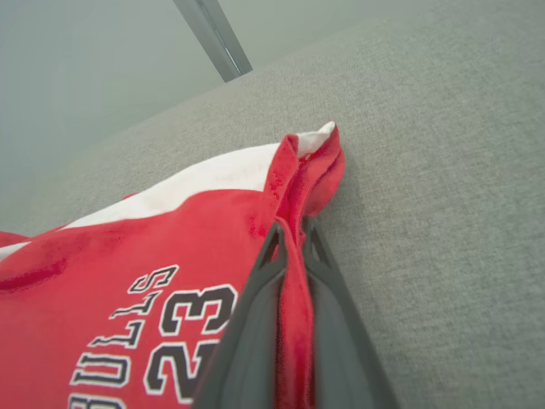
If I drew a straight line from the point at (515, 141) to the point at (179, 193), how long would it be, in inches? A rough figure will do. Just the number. 8
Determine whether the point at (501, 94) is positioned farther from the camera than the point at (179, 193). No.
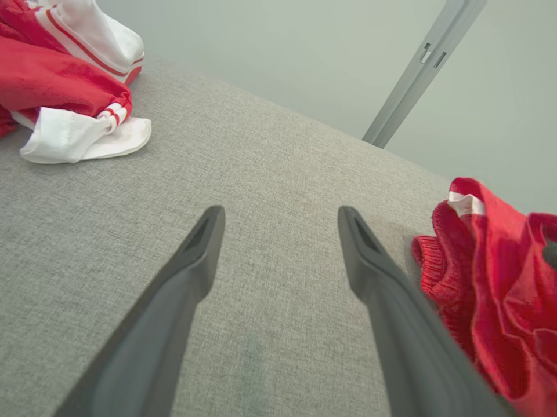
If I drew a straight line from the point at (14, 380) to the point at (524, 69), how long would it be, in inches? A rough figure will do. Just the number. 32
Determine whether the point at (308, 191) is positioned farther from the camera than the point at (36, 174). Yes.
